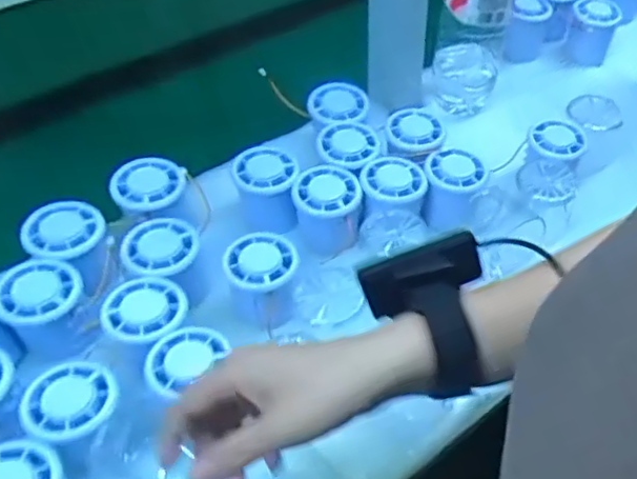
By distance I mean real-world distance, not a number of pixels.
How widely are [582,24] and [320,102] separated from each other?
1.116ft

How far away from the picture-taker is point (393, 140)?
24.02 inches

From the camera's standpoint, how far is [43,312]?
1.629ft

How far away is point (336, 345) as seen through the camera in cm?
33.3

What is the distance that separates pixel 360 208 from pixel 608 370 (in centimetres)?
38.8

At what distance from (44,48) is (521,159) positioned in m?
0.649

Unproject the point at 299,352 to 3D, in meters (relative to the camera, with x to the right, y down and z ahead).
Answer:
(-0.008, 0.057, 0.332)

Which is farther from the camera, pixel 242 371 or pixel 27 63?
pixel 27 63

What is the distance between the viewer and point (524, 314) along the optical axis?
1.128 ft

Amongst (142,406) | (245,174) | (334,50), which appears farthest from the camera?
(334,50)

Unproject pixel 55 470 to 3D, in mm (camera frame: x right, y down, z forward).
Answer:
(-154, 139, 417)

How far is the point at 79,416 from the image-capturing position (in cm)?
43.7

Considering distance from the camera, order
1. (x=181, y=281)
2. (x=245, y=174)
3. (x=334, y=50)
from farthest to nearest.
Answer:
(x=334, y=50) > (x=245, y=174) > (x=181, y=281)

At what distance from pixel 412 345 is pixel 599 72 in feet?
1.898

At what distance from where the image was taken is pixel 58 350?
0.540 meters

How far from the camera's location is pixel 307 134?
2.273 feet

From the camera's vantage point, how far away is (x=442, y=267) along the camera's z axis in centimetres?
35.0

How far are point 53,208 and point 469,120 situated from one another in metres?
0.408

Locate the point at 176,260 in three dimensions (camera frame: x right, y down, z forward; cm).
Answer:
(-10.1, 1.8, 51.8)

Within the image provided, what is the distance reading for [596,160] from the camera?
653 millimetres

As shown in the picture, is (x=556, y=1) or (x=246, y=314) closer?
(x=246, y=314)

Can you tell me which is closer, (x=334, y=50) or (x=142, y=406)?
(x=142, y=406)

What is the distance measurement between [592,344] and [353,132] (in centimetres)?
45.0
